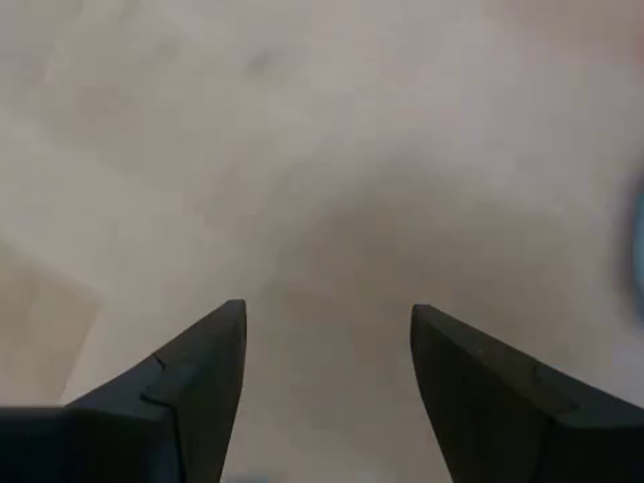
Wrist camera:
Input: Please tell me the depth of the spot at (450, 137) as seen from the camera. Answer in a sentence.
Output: In camera coordinates, the spot at (450, 137) has a depth of 0.130m.
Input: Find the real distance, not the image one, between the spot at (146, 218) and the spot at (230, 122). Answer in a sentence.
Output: The straight-line distance between the spot at (146, 218) and the spot at (230, 122) is 0.044m.
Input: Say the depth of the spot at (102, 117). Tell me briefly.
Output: The camera depth at the spot at (102, 117) is 0.144m.
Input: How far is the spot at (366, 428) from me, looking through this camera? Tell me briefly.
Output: The spot at (366, 428) appears at a camera distance of 0.143m.
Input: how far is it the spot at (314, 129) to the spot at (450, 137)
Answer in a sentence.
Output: Measured point to point, the spot at (314, 129) and the spot at (450, 137) are 0.040m apart.
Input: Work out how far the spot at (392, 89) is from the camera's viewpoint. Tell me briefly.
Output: The camera depth at the spot at (392, 89) is 0.131m.
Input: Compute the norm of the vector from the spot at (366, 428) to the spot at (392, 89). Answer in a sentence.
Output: The real-world distance between the spot at (366, 428) and the spot at (392, 89) is approximately 0.108m.
